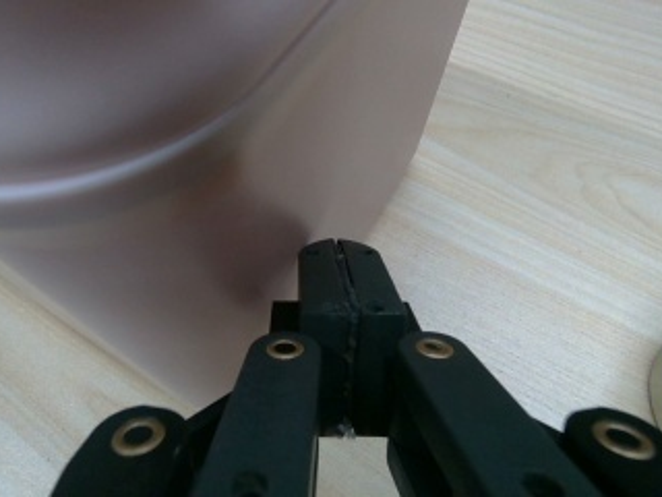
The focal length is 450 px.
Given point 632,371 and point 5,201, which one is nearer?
point 5,201

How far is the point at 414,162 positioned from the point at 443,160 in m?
0.013

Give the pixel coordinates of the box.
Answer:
(170,156)

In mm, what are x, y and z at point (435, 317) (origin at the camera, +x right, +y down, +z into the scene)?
(38, 26, 171)

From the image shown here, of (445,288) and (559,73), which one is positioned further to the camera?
(559,73)

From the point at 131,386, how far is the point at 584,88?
10.05 inches

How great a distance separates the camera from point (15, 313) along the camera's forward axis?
0.521ft

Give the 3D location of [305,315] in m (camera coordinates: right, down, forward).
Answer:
(-0.005, 0.012, 0.079)

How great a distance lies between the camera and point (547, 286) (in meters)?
0.181

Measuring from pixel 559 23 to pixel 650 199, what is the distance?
0.127m

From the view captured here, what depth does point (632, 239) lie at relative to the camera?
0.195 meters

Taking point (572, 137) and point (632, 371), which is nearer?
point (632, 371)

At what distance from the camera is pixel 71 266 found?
7.9cm

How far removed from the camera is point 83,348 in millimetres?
154

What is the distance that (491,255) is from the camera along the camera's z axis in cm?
18.6

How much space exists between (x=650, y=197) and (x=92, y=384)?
0.239 meters

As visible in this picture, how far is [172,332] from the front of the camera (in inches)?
4.40

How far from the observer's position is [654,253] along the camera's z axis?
19.2cm
